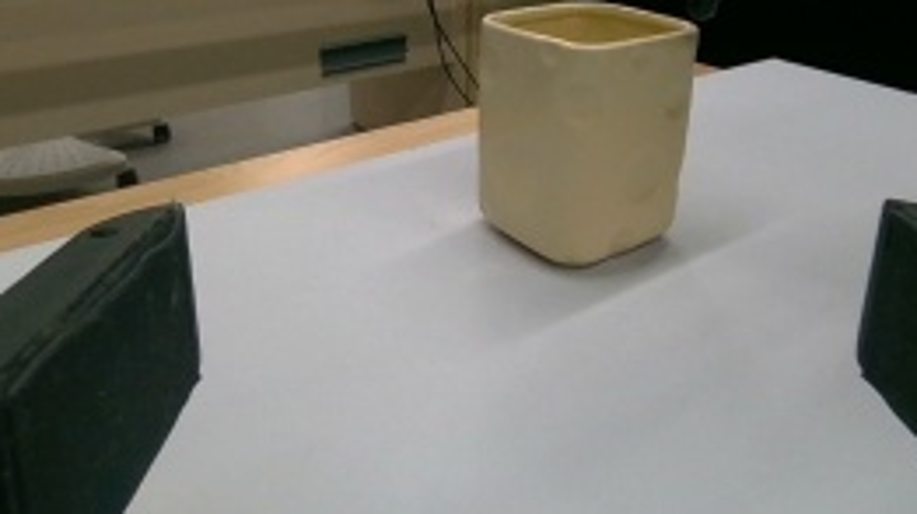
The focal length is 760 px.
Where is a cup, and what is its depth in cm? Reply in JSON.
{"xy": [586, 61], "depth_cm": 31.3}
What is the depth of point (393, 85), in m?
1.853
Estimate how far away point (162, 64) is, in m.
1.430
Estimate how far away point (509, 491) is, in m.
0.240
